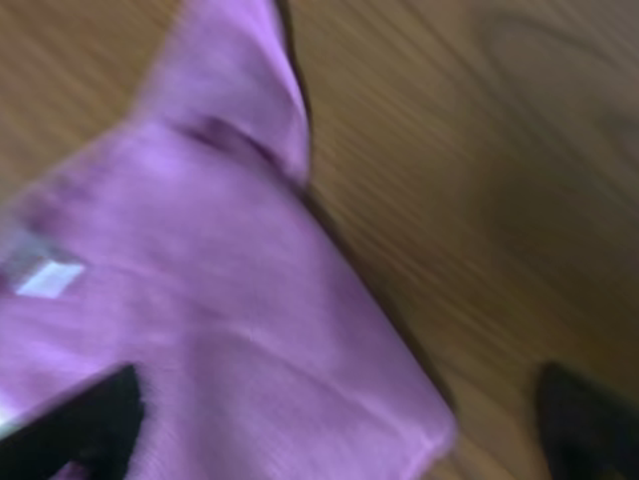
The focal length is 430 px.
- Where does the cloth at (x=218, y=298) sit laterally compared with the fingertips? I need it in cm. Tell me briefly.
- 6.0 centimetres to the left, more or less.
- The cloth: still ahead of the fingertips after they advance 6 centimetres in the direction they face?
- Yes.
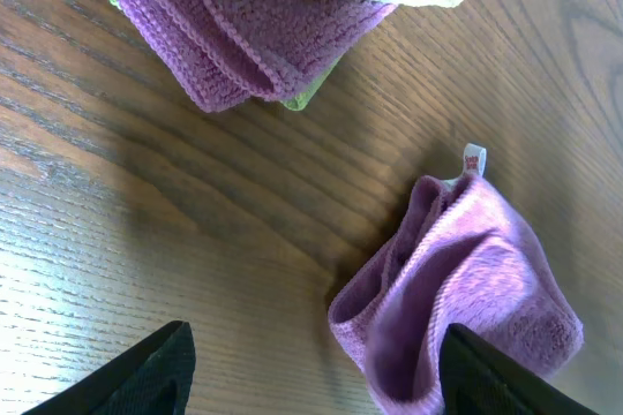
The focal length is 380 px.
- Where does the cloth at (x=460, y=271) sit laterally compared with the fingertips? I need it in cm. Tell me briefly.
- 7.4 centimetres to the right, more or less.
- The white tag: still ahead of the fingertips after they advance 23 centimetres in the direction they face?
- No.
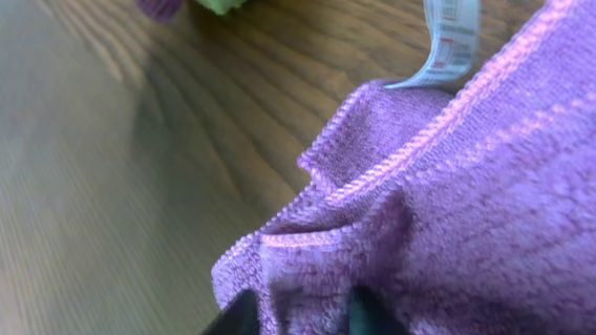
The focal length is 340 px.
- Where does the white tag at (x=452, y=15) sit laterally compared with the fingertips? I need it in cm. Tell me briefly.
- 5.1 centimetres to the right, more or less.
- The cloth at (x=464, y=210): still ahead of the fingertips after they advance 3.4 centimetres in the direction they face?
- No.
